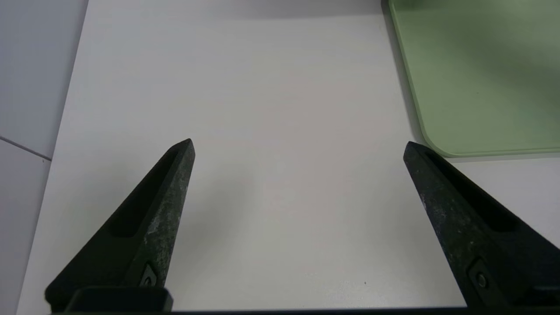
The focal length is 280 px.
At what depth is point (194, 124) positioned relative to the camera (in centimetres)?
33.2

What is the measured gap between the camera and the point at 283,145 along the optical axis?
323 mm

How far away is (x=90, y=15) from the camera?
1.290 ft

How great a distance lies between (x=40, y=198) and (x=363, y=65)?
15.91 inches

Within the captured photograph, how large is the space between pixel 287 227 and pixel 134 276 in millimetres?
230

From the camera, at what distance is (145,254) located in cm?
7.4

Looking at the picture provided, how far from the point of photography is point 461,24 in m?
0.387

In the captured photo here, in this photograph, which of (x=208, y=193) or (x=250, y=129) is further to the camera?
(x=250, y=129)

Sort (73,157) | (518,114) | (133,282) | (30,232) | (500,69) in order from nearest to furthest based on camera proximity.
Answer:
(133,282)
(30,232)
(73,157)
(518,114)
(500,69)

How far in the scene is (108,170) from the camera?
311 mm

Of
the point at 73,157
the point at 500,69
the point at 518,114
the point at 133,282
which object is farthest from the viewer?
the point at 500,69

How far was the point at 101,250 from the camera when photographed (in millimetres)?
69

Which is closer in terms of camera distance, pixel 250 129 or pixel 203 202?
pixel 203 202

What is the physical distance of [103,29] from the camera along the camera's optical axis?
0.383 meters

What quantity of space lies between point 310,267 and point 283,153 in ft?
0.404

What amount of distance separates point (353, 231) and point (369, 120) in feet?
0.433

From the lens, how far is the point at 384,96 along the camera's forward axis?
347 mm

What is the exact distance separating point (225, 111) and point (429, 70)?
263mm

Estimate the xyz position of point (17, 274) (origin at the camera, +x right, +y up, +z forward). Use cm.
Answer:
(-25.0, -11.0, 26.6)

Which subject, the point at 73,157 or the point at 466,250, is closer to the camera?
the point at 466,250

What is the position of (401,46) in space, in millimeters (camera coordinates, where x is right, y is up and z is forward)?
(159, 147, 365)

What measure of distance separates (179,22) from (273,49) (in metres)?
0.140

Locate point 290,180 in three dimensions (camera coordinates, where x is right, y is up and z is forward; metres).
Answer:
(0.012, -0.023, 0.308)
